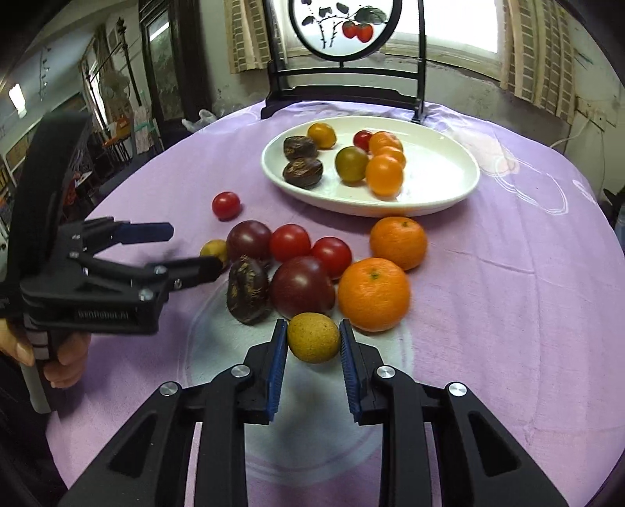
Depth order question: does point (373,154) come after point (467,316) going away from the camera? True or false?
True

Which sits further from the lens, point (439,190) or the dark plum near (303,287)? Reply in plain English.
Between the dark plum near (303,287) and point (439,190), the greater distance from the camera belongs to point (439,190).

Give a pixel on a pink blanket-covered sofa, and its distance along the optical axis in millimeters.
I can't see the pink blanket-covered sofa here.

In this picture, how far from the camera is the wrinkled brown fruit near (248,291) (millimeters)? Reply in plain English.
The camera is separated from the wrinkled brown fruit near (248,291) by 139 mm.

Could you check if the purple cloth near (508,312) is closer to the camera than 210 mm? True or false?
True

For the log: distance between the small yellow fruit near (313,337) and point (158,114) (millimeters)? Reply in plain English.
Point (158,114) lies at a distance from the small yellow fruit near (313,337) of about 2034 mm.

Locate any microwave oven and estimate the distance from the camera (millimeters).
This photo doesn't show any microwave oven.

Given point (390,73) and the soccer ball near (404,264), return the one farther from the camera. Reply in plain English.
I can't tell, because I don't see any soccer ball.

